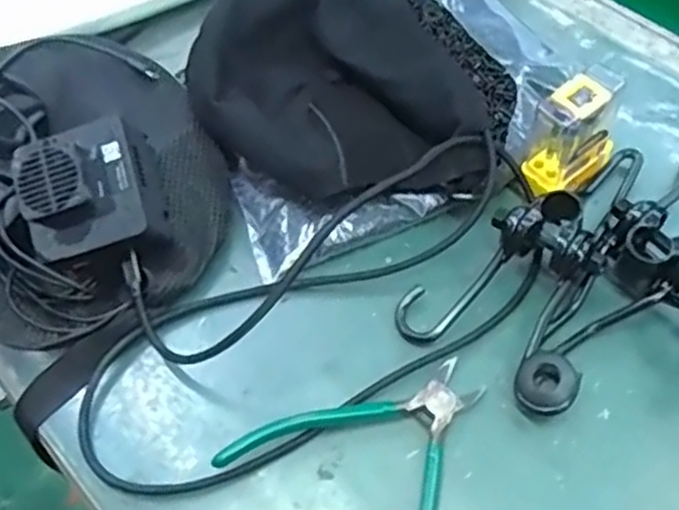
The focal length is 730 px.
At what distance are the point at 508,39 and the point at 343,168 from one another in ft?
0.608

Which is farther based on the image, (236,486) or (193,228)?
(193,228)

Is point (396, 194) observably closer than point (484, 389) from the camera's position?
No

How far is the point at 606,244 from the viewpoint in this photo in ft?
1.442

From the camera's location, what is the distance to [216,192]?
19.96 inches

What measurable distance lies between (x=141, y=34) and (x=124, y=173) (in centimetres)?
22.8

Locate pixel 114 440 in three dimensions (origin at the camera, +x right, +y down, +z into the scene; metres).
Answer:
(-0.131, 0.108, 0.434)

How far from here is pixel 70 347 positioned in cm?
45.4

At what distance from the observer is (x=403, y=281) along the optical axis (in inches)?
18.36

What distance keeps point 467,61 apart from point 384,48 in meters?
0.090

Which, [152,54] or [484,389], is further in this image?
[152,54]

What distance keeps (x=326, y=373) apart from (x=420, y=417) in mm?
66

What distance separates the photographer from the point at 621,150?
0.500m

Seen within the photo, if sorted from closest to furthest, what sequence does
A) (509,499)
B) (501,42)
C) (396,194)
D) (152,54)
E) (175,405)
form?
(509,499), (175,405), (396,194), (501,42), (152,54)

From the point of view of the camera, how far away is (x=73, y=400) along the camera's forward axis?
0.447m

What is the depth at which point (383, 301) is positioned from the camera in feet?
1.522

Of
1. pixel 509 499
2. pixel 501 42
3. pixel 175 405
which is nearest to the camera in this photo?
pixel 509 499

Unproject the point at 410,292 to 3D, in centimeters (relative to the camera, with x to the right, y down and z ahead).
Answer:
(4.5, 2.4, 46.3)

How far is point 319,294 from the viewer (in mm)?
471

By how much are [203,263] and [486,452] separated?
0.214 meters

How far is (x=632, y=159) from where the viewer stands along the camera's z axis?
49.7 cm

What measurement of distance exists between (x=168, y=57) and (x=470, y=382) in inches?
14.46

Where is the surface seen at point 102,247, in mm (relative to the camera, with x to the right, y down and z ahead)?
(-145, -4, 457)
